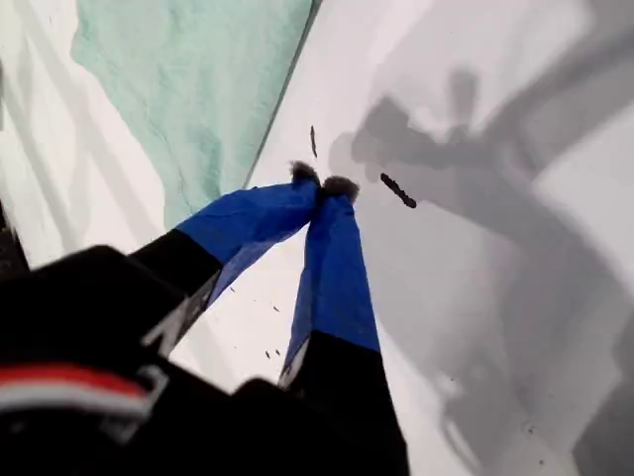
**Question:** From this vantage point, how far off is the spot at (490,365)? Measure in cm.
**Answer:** 16.0cm.

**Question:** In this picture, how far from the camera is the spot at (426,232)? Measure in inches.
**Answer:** 6.5in.

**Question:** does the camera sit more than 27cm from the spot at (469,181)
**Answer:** No.

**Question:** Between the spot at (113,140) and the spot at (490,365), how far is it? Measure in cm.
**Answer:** 30.6cm.

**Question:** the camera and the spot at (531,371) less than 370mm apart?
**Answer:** Yes.

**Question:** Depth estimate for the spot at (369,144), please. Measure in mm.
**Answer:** 171mm.

